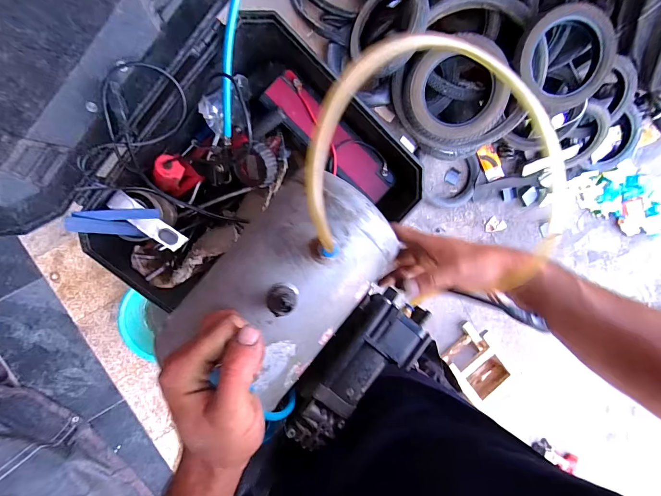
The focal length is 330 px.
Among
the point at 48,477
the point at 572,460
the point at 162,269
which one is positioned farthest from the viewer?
the point at 572,460

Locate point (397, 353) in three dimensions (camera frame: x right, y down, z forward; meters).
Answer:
(0.080, 0.126, 0.389)

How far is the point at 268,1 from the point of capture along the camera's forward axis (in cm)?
148.0

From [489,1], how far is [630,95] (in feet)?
2.460

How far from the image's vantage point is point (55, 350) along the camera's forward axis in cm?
134.7

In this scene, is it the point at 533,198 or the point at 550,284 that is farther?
the point at 533,198

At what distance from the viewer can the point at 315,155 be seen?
215mm

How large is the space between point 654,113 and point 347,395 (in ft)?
6.642

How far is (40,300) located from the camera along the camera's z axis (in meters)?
1.349

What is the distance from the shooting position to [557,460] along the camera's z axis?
1705 millimetres

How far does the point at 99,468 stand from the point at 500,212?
2.099 m

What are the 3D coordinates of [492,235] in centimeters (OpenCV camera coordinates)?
(79.8, -6.0, 160.5)

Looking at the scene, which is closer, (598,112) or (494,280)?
(494,280)

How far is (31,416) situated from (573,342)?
1886 millimetres

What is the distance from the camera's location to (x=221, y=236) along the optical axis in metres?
0.603

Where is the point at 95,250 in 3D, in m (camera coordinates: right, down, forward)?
(-0.379, 0.003, 0.525)

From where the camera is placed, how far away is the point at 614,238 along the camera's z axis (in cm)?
168.1

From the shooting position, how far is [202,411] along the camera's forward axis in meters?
0.215

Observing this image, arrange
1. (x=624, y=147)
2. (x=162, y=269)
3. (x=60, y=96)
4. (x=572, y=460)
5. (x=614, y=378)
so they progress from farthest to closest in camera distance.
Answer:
1. (x=572, y=460)
2. (x=624, y=147)
3. (x=162, y=269)
4. (x=60, y=96)
5. (x=614, y=378)

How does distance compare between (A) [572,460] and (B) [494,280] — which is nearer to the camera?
(B) [494,280]

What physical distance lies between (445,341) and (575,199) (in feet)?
3.166

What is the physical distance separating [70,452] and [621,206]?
8.951ft

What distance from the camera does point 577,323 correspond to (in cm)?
34.2
